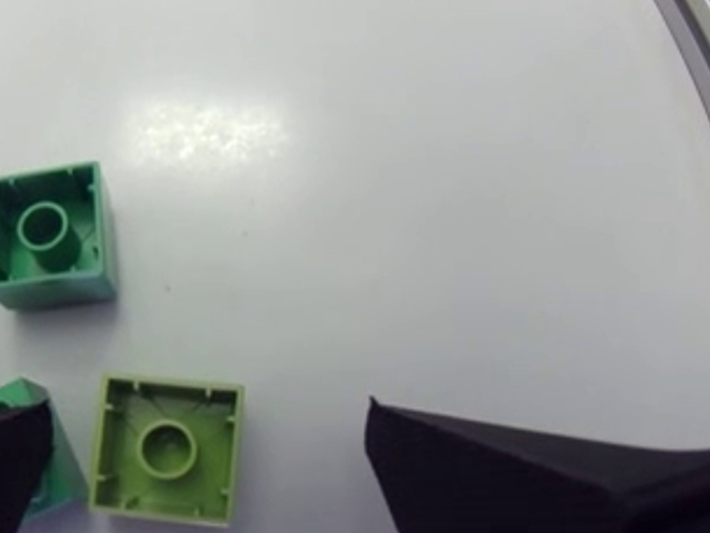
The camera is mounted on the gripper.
Which is the more faraway one, the spot at (286,185) or the green brick seen at (47,234)? Answer in a sentence.
The farther one is the spot at (286,185).
For this image, determine the depth of the spot at (166,351). [cm] Tell me briefly.
Maybe 13.2 cm.
Could you work out the distance between the green brick seen at (47,234) and the spot at (166,351)? [cm] Answer in a sentence.
The distance is about 4.5 cm.
The spot at (451,342) — depth? [cm] Answer in a sentence.
That's 15.5 cm.
need distance the lime brick seen at (166,454) to the spot at (286,185)
[cm] Tell me briefly.
8.6 cm or so.
Which of the spot at (134,251) and the lime brick seen at (166,454) is at the greater distance from the camera? Answer in a sentence.
The spot at (134,251) is further away.
What's the camera depth reading for the spot at (169,197)? [cm] Answer in a sentence.
It's 14.7 cm away.
